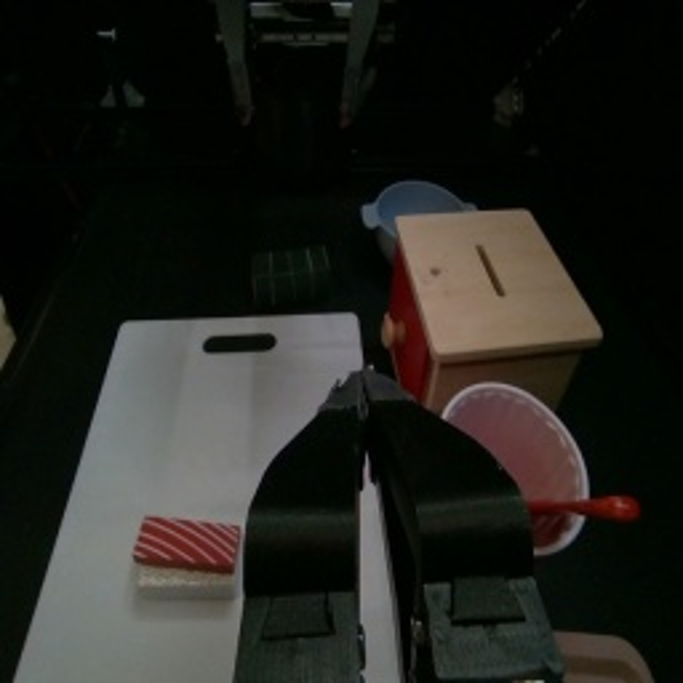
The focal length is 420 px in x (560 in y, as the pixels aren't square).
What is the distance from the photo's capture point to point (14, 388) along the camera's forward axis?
0.41 meters

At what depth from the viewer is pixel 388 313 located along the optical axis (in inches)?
18.22

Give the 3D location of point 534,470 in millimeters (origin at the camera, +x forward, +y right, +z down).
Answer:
(308, 142, 73)

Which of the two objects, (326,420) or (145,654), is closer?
(326,420)

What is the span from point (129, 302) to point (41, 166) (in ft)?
1.10

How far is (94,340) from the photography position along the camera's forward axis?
1.466 feet

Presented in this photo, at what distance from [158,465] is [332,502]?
0.34 m

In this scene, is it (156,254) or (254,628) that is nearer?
(254,628)

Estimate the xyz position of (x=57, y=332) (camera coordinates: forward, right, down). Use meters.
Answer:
(0.450, -0.310, -0.006)

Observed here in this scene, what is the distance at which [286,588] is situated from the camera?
0.07m

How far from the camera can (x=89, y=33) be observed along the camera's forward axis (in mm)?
645

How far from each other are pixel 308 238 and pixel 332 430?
0.50m

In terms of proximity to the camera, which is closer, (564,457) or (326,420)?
(326,420)

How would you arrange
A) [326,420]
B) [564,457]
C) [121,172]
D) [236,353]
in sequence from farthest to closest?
[121,172], [236,353], [564,457], [326,420]

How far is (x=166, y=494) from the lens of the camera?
0.35 meters

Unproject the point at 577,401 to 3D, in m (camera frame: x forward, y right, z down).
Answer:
(0.460, 0.259, 0.052)

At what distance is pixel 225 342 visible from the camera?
458 mm

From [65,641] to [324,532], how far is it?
319 millimetres

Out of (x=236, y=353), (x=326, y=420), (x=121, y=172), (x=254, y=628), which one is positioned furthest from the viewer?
(x=121, y=172)

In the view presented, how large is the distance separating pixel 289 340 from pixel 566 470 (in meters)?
0.29

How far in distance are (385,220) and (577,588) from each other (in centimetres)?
36.8

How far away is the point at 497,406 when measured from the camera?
1.030ft

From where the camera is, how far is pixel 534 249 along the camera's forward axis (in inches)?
15.67
